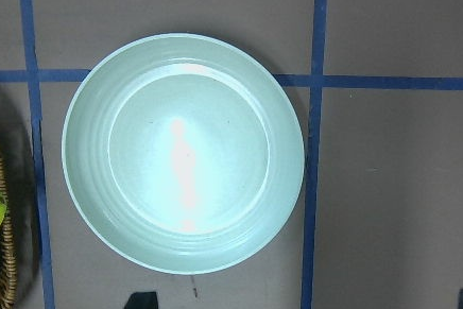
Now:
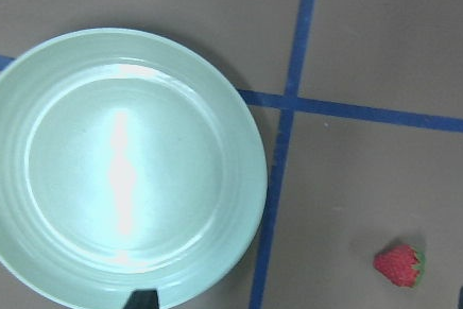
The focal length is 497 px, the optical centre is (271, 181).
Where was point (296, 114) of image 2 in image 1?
[324, 89]
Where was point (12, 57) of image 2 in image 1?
[89, 69]
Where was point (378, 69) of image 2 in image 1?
[392, 42]
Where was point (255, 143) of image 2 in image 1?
[291, 117]
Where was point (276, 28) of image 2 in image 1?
[299, 18]
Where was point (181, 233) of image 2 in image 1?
[237, 201]
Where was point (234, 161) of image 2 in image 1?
[275, 135]
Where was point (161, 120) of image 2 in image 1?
[212, 107]
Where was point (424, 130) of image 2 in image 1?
[439, 91]
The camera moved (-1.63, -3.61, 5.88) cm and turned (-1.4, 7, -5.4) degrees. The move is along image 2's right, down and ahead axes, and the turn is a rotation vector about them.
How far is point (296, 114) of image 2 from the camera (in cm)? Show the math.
In image 1: (324, 89)
Lens distortion: small
Without the rotation = (324, 89) rotated by (1.4, -7, 5.4) degrees = (272, 80)
Shift in y = 80 - 114 = -34 px
Pixels from centre = 80 - 181 = -101 px
Depth = (focal length * move down - pixels from centre * move ahead) / shift = (497 * (-3.61) - (-101) * 5.88) / (-34) = (-1794.17 - (-593.88)) / (-34) = -1200.29 / (-34) = 35.3 cm
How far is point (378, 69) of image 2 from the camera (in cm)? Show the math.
In image 1: (392, 42)
Lens distortion: small
Without the rotation = (392, 42) rotated by (1.4, -7, 5.4) degrees = (343, 41)
Shift in x = 343 - 378 = -35 px
Pixels from centre = 343 - 271 = 72 px
Depth = (focal length * move right - pixels from centre * move ahead) / shift = (497 * (-1.63) - 72 * 5.88) / (-35) = (-810.11 - 423.36) / (-35) = -1233.47 / (-35) = 35.2 cm
